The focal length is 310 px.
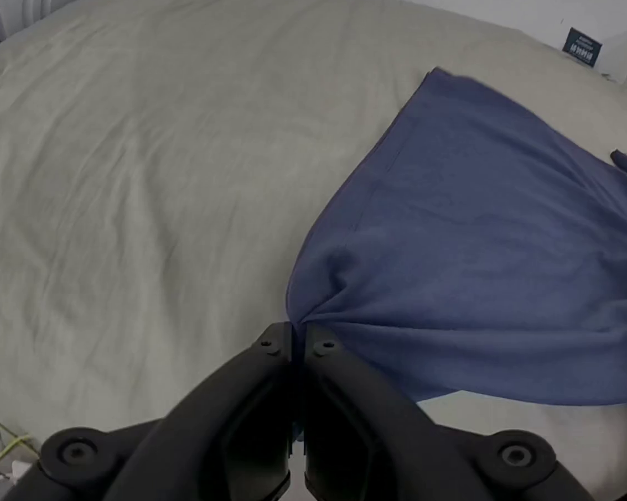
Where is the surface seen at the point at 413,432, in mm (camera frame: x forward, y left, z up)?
(60, -21, -40)

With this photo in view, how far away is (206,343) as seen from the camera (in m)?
0.178

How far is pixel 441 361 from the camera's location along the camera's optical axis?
0.187 m

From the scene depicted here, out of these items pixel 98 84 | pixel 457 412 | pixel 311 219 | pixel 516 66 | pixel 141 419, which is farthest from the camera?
pixel 516 66

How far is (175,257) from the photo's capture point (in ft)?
0.670

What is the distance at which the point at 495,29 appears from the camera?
0.702 metres

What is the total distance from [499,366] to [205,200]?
9.91 inches

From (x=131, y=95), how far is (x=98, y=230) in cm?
19.3

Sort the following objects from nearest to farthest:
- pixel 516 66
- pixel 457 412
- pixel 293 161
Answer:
pixel 457 412, pixel 293 161, pixel 516 66

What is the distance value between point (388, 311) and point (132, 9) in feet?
2.529

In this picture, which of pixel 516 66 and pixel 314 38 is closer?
pixel 314 38

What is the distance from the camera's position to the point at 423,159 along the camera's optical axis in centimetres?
28.5

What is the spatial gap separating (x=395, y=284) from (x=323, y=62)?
1.047 feet

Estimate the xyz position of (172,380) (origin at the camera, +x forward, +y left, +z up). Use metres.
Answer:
(0.163, 0.079, -0.079)

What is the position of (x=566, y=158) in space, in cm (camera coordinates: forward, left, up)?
(31.0, -33.3, 10.0)

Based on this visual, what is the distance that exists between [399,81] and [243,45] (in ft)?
0.764

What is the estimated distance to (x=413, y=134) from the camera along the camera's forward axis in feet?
0.987

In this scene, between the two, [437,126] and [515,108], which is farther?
[515,108]

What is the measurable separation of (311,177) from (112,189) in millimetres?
172

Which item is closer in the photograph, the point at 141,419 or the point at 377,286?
the point at 141,419

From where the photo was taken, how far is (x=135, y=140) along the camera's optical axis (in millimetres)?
256

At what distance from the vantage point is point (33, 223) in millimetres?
195

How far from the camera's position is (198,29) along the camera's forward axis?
407 millimetres
